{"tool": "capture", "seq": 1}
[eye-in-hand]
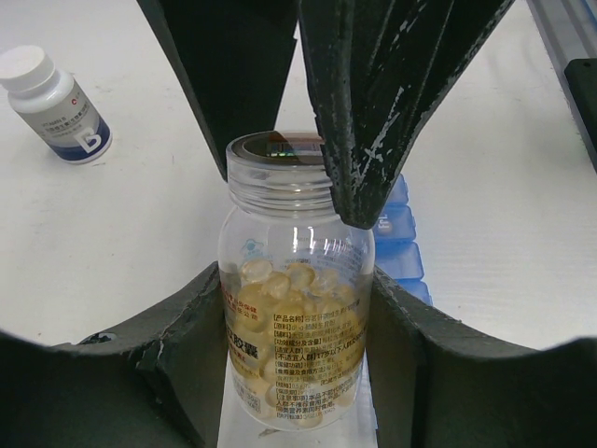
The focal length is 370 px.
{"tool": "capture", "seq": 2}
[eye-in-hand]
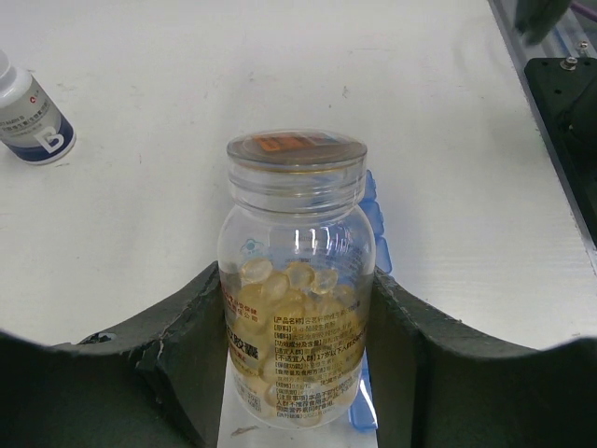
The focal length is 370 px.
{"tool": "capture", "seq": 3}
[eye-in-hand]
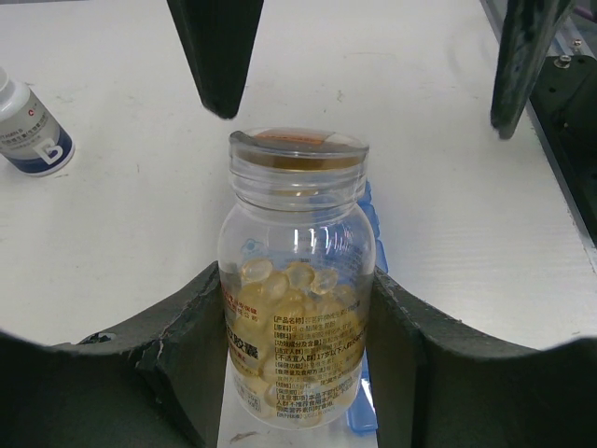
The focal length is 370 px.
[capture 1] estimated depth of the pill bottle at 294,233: 9.7 centimeters
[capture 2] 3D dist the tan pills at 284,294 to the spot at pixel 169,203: 21.6 centimeters
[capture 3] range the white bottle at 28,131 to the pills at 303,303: 29.7 centimeters
